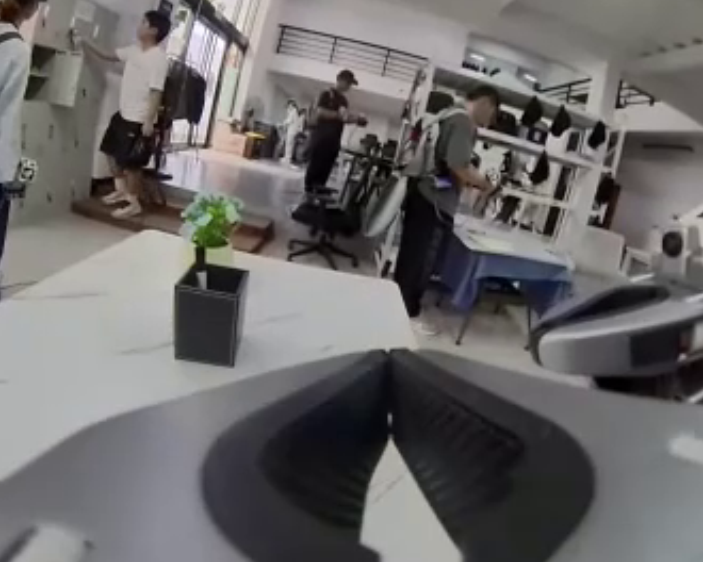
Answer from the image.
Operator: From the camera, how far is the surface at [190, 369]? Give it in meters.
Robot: approx. 0.438 meters
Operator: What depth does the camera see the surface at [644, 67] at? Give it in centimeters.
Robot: approx. 217.2 centimeters
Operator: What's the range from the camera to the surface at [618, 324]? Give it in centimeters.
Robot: approx. 14.3 centimeters
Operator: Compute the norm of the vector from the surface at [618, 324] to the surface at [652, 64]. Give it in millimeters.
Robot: approx. 4281 millimeters
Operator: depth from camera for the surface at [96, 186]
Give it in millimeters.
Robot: approx. 2660 millimeters
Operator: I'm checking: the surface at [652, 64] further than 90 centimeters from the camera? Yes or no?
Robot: yes
